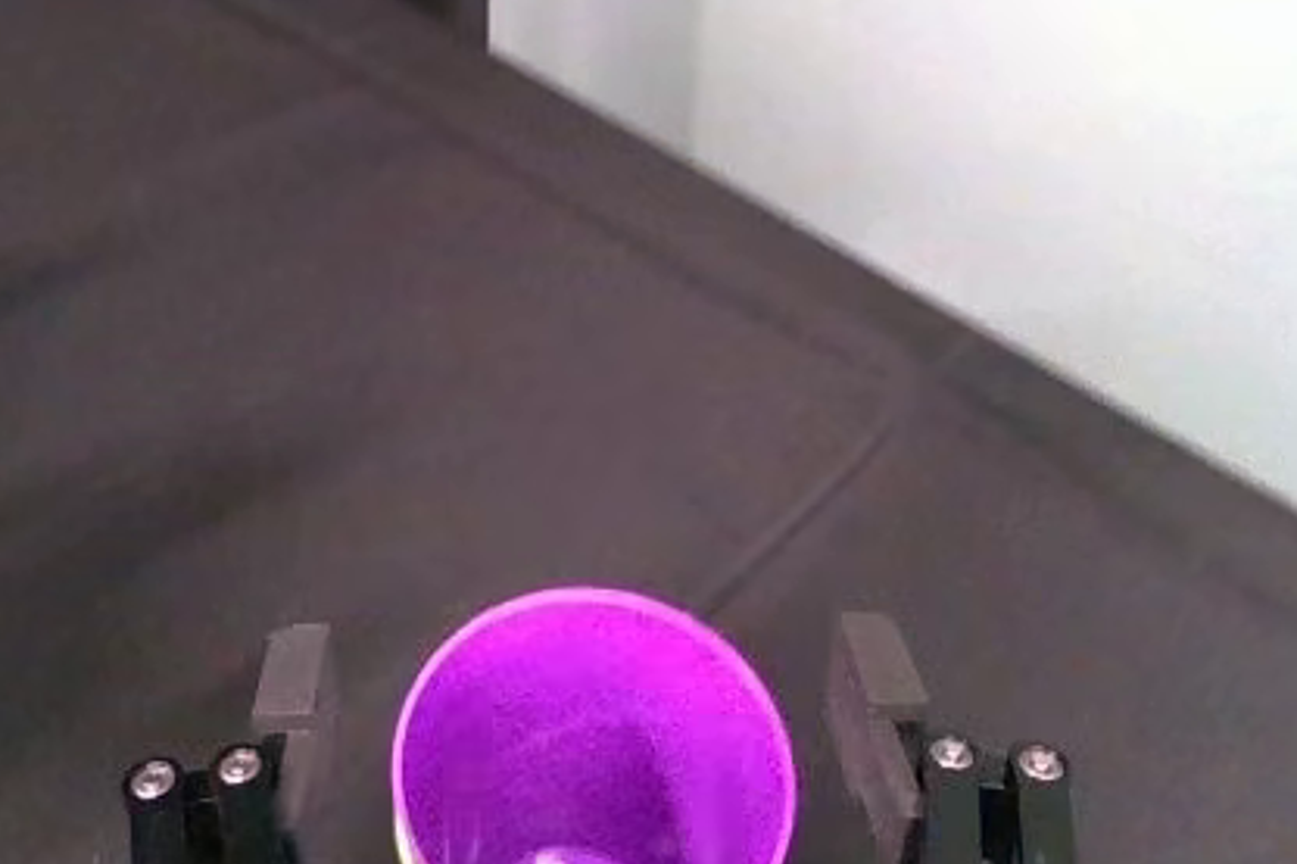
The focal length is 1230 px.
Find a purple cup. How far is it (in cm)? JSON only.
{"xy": [593, 753], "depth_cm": 23.9}
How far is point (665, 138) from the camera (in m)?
0.887
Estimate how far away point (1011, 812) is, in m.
0.144
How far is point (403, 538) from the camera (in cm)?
34.1
